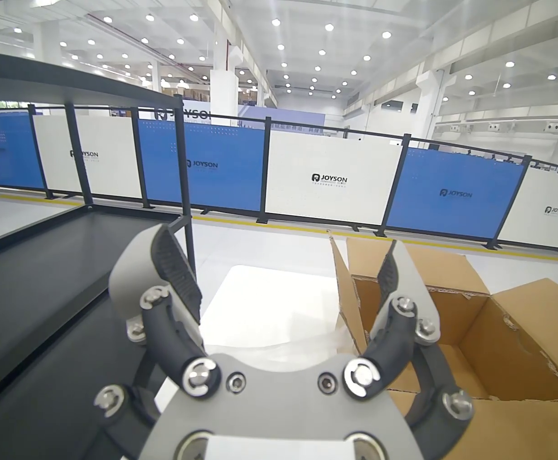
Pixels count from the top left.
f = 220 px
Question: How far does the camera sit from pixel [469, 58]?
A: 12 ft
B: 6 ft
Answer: A

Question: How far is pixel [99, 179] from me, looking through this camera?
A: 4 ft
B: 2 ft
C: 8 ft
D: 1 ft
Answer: C

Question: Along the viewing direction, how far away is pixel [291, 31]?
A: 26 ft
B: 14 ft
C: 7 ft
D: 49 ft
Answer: B

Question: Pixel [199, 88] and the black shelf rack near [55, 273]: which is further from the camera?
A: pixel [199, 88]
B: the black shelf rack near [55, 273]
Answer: A

